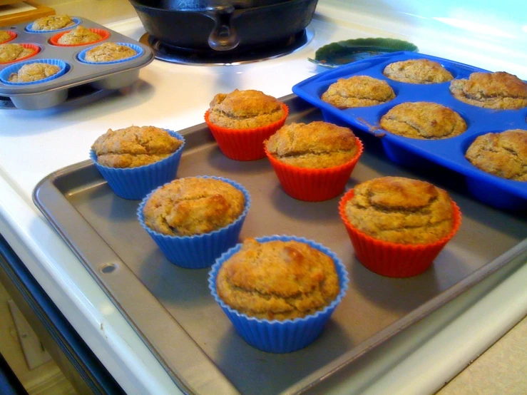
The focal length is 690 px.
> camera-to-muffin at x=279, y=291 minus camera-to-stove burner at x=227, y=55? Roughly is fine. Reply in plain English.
Just about -302 millimetres.
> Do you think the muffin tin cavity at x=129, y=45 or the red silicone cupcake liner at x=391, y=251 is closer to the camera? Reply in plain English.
It's the red silicone cupcake liner.
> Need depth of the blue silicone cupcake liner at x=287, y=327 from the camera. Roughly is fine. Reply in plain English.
391 millimetres, roughly.
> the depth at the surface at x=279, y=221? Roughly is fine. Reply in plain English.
494 millimetres from the camera.
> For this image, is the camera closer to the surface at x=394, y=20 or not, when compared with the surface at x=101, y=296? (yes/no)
No.
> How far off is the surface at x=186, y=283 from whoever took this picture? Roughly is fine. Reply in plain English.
445 millimetres from the camera.
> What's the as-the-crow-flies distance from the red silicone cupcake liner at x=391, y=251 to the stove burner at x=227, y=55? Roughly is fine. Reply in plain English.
Approximately 341 millimetres.
